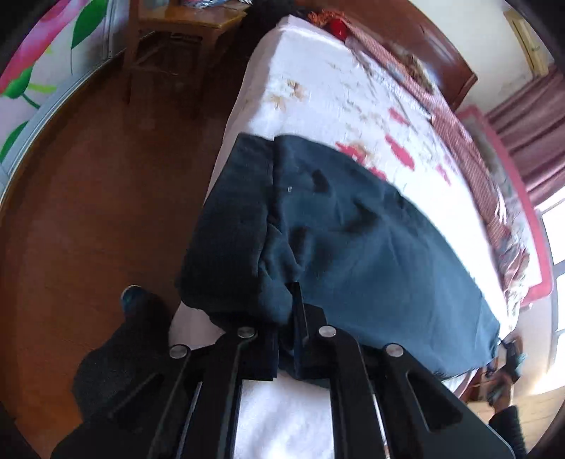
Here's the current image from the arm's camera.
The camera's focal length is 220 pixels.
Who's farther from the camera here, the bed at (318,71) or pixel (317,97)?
It's the bed at (318,71).
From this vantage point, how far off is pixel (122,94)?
62.1 cm or so.
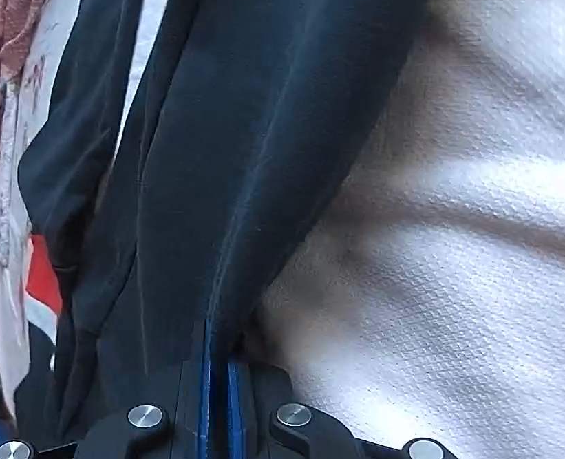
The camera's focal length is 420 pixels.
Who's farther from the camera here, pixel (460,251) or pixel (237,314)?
It's pixel (237,314).
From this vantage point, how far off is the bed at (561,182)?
7.2 cm or so.
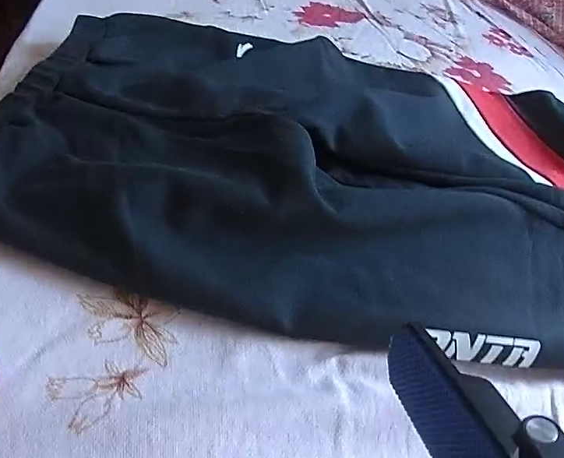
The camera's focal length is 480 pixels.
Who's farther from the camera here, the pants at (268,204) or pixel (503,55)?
It's pixel (503,55).
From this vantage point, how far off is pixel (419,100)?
44.4 cm or so.
